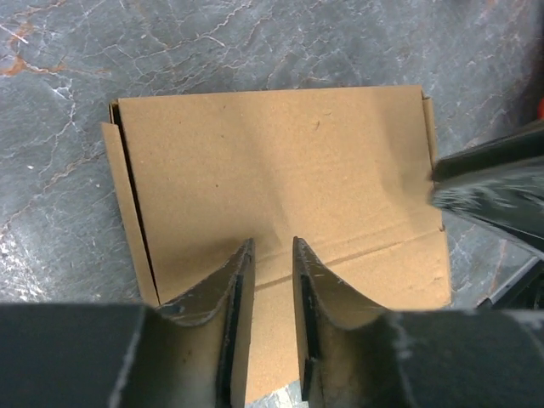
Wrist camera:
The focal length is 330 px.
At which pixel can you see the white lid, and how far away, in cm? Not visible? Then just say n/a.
n/a
I'd like the distance from the camera to the flattened cardboard box seen at (280, 162). In cm, please. Not visible? Then just say n/a.
It's about 16.0 centimetres away.
What's nearer the camera in this picture, point (270, 343) or point (212, 311)?
Point (212, 311) is in front.
